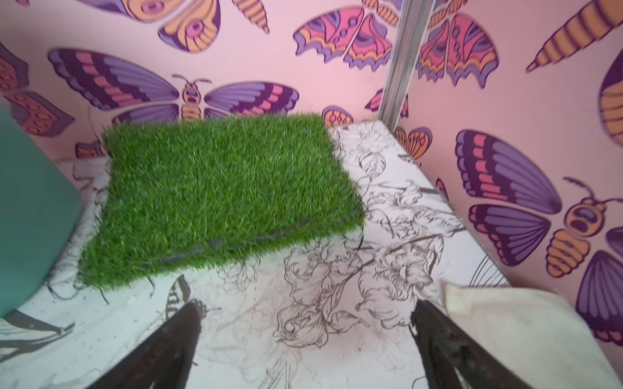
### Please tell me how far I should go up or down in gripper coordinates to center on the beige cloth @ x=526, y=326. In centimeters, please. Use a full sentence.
The gripper's vertical error to the beige cloth @ x=526, y=326, expressed in its own frame, is 11.4 centimeters down.

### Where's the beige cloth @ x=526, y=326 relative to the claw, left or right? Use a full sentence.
In the photo, the beige cloth @ x=526, y=326 is found to the right of the gripper.

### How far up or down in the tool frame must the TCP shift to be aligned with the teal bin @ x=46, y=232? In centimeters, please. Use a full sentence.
The up/down move of the end effector in its own frame that lines it up with the teal bin @ x=46, y=232 is 6.8 centimeters down.

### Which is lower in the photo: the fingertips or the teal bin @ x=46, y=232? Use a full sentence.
The fingertips are lower in the photo.

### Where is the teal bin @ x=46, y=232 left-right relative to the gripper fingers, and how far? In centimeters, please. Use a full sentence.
Taken left-right from the claw, the teal bin @ x=46, y=232 is located 30.6 centimeters left.

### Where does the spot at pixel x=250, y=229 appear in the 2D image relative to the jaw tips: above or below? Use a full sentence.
In the 2D image, the spot at pixel x=250, y=229 is above the jaw tips.

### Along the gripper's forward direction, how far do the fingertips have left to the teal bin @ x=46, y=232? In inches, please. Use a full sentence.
Along the tool axis, the teal bin @ x=46, y=232 sits beyond the tool tip by 5.6 inches.

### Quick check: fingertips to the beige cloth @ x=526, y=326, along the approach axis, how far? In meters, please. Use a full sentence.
The gripper's remaining advance to be level with the beige cloth @ x=526, y=326 is 0.073 meters.

